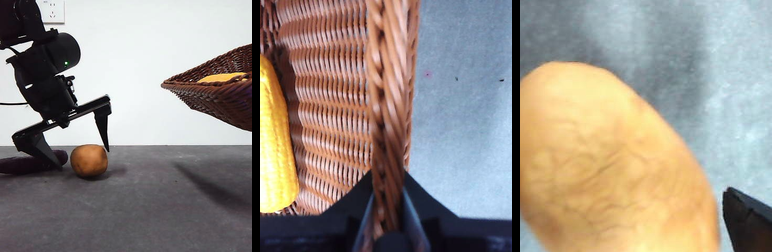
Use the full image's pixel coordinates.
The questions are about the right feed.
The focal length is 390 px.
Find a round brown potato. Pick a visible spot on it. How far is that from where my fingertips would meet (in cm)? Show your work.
Where the fingertips would meet: pixel (592, 202), depth ≈ 13.3 cm
Round brown potato: pixel (608, 187), depth ≈ 10.9 cm
Forward = object depth - fingertip depth = 10.9 - 13.3 = -2.4 cm
Right of the fingertips ≈ 0.4 cm
Down from the fingertips ≈ -0.9 cm
Total distance = √(forward² + right² + down²) = √((-2.4)² + 0.4² + (-0.9)²) = 2.6 cm
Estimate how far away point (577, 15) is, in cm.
16.2
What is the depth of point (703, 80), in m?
0.185
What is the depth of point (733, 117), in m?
0.192
